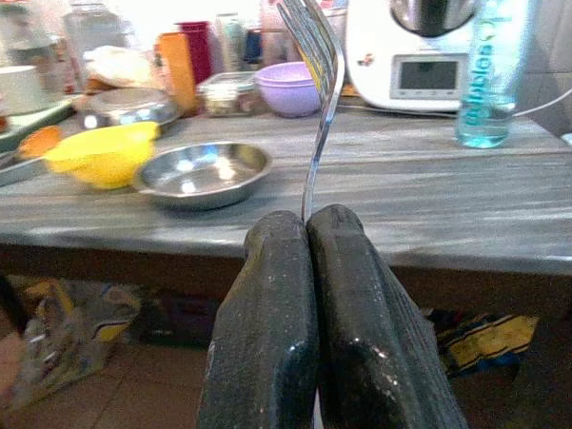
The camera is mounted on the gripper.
the spot at pixel x=13, y=149–the spot at pixel x=498, y=131 distance (centimetres):
73
range the spot at pixel x=114, y=413 to the spot at pixel x=167, y=185 (centimetres):
79
range the spot at pixel x=248, y=239 to the spot at pixel x=195, y=229 (centimetres):
30
